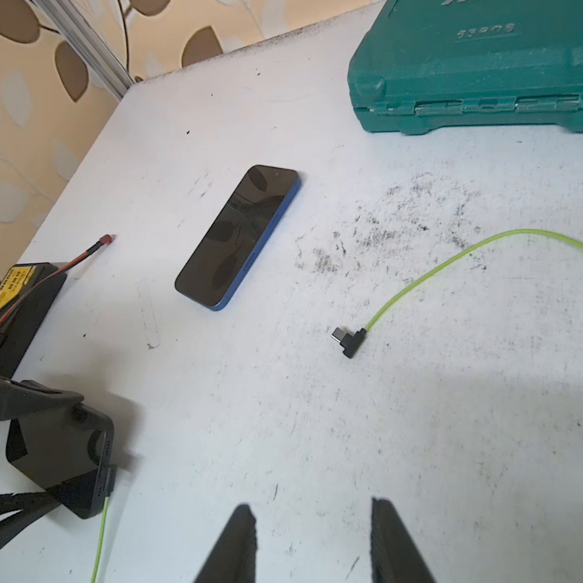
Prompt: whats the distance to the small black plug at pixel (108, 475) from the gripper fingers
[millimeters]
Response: 257 millimetres

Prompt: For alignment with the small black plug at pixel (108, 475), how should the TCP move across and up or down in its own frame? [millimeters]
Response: 153 millimetres left / 149 millimetres down

